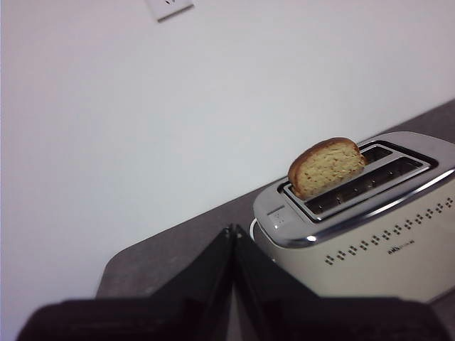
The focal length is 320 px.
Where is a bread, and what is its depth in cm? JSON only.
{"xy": [334, 160], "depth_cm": 42.7}
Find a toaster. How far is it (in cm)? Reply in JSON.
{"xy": [375, 236], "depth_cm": 35.0}
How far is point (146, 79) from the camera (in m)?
0.750
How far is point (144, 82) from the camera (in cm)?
75.1
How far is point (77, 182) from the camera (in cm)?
79.3
